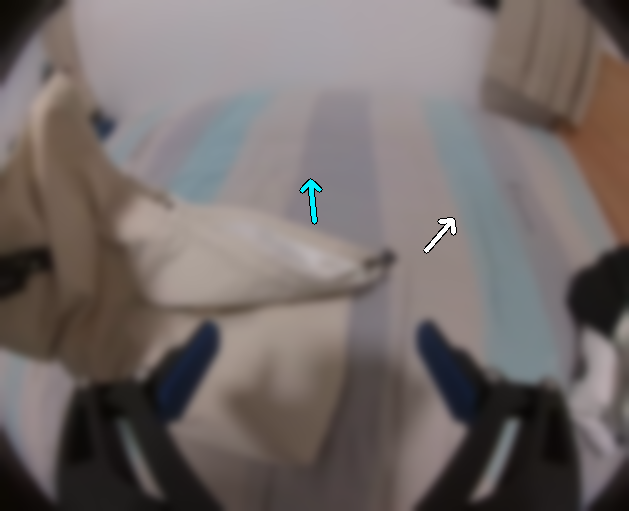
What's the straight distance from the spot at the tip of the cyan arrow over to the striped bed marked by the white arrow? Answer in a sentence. They're about 259 millimeters apart.
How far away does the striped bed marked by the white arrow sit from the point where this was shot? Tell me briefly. Roughly 365 millimeters.
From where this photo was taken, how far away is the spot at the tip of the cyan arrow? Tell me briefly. 423 millimeters.
